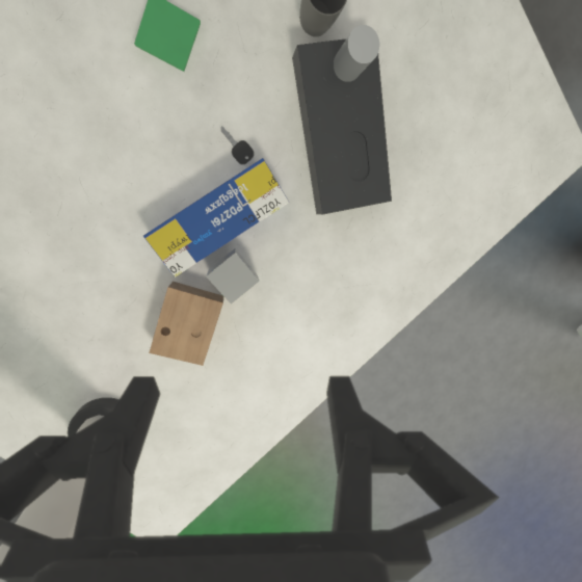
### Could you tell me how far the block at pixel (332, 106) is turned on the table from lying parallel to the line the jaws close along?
about 78 deg

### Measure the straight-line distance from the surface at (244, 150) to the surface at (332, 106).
about 11.9 centimeters

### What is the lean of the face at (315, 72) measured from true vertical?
about 90 deg

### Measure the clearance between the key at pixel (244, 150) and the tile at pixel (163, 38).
about 7.0 centimeters

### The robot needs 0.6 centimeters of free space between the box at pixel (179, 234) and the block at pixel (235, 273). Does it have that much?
yes

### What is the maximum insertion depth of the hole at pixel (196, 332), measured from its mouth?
about 0.4 centimeters

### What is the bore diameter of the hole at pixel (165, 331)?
about 1.2 centimeters

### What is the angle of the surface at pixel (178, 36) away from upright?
about 90 deg

